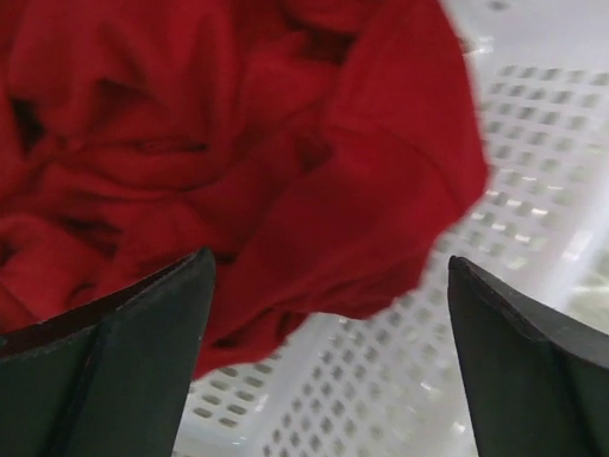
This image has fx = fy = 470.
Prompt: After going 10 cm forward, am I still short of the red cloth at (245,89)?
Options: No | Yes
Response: No

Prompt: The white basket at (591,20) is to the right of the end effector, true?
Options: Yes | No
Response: Yes

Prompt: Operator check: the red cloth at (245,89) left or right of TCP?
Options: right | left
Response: left

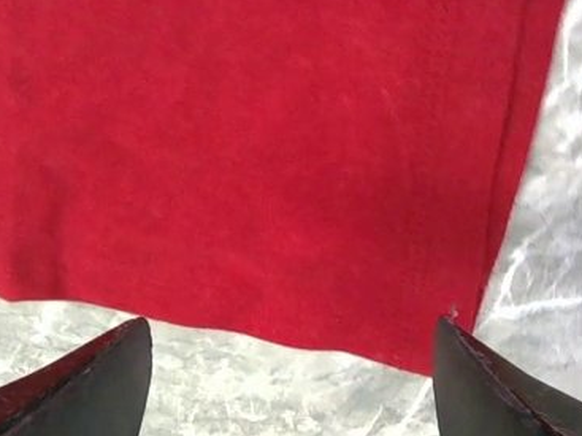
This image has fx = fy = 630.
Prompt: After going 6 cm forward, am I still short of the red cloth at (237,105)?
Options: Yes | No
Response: Yes

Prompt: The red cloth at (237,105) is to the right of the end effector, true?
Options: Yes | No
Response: No

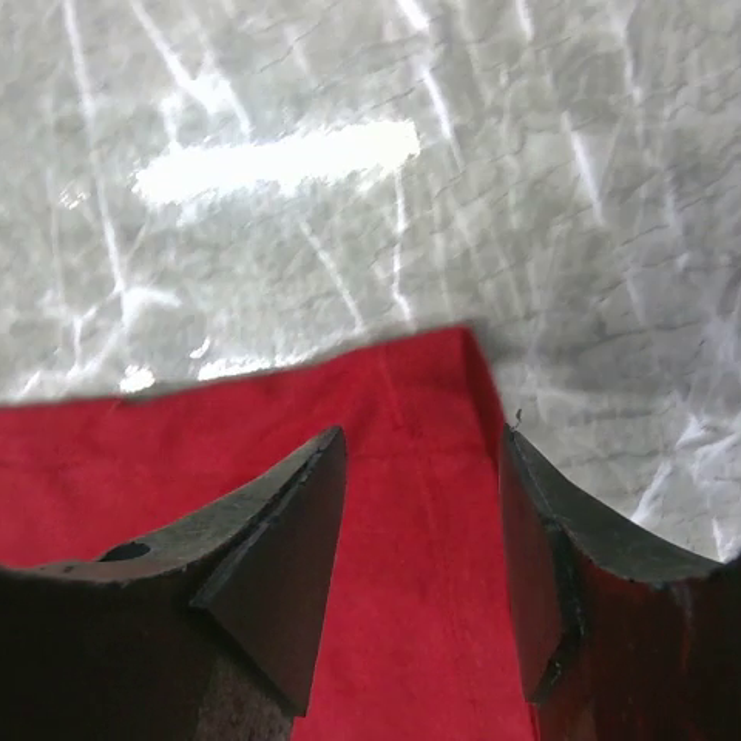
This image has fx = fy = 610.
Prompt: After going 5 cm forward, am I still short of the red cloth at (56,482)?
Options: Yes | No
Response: No

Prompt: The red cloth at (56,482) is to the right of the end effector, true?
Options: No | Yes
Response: No

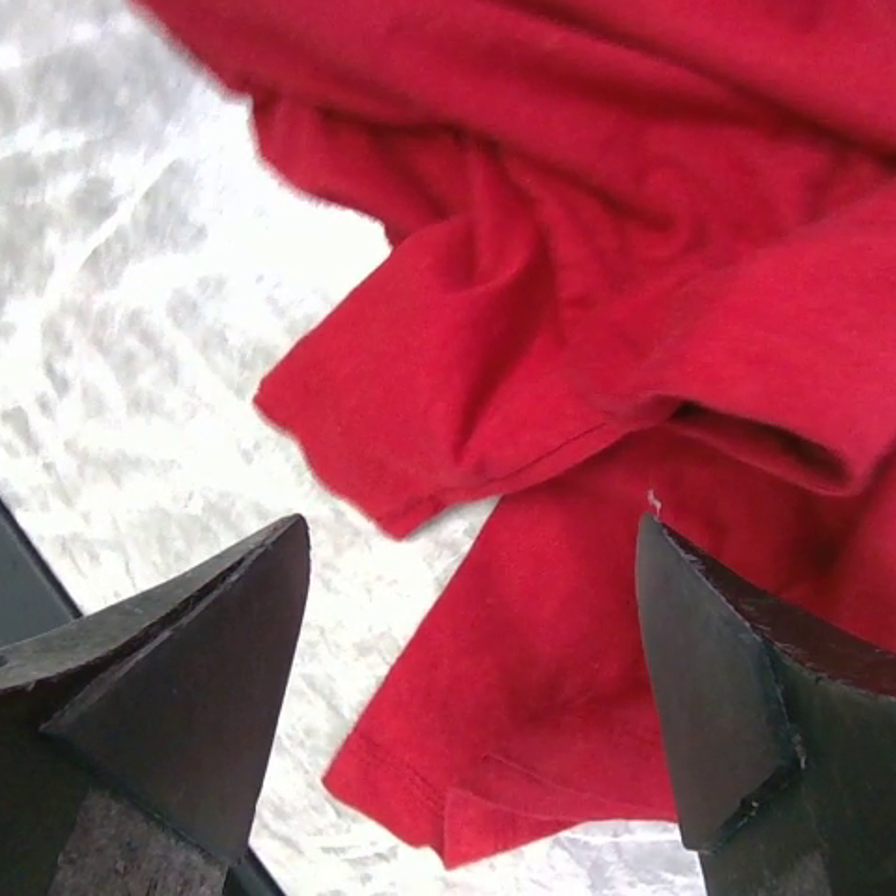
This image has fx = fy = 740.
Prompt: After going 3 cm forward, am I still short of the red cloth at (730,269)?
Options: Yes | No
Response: Yes

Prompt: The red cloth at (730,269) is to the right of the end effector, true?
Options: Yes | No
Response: Yes

